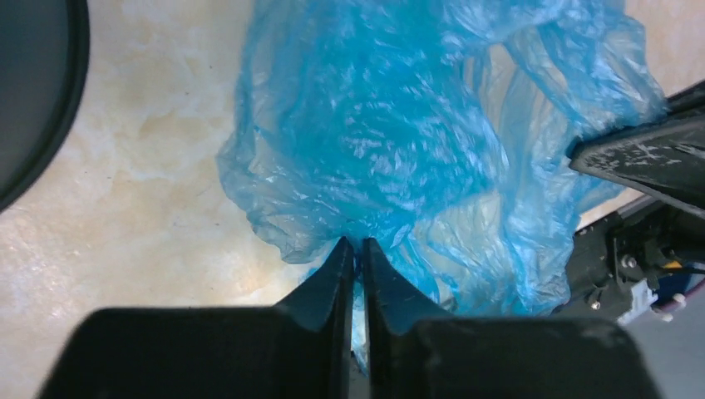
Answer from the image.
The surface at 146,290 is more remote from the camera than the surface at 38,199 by 25 mm.
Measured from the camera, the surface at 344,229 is 146 mm away.
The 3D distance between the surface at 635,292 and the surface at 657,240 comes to 59 mm.
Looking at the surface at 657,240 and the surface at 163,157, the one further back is the surface at 657,240.
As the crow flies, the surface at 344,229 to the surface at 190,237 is 101 mm.
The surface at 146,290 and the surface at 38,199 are 66 mm apart.
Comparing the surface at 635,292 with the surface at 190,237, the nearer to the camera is the surface at 190,237.
